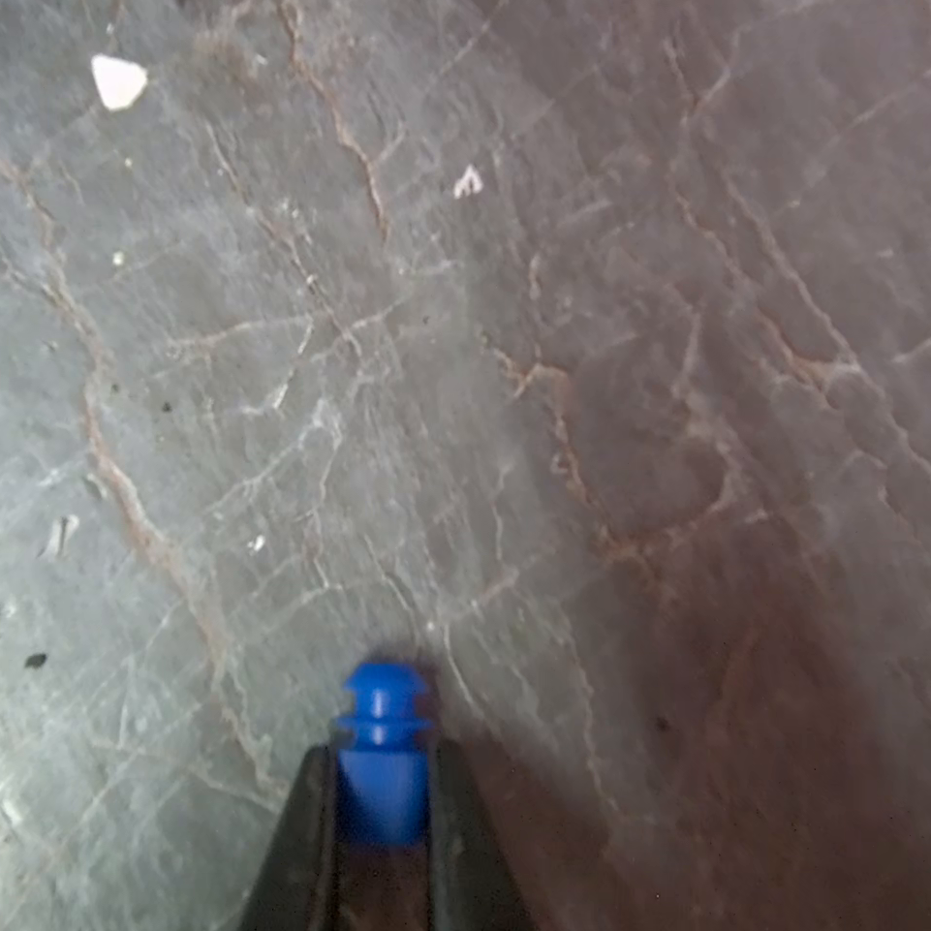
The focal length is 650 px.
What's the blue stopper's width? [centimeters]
1.2

